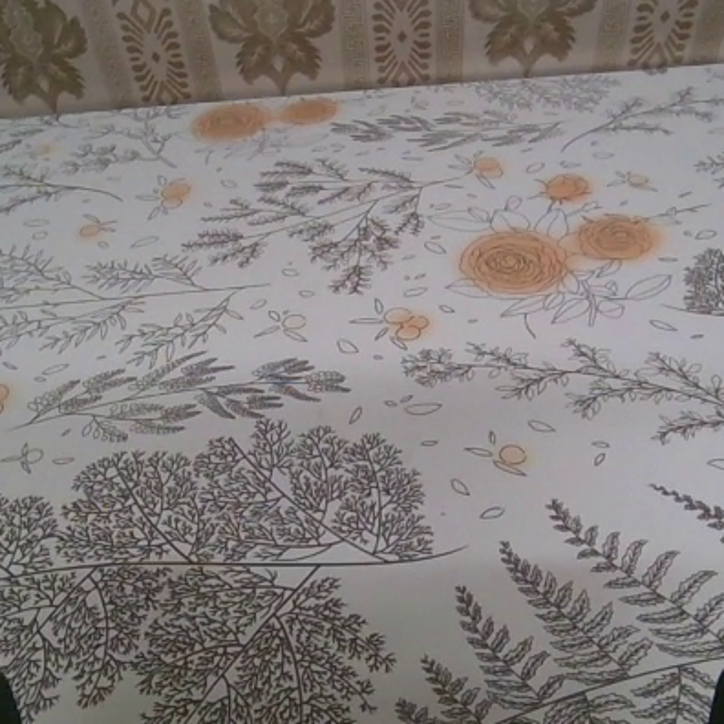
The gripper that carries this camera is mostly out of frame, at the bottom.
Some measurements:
the sheet at (364, 452) offset from the jaw tips along pointing direction (cm): 12.3
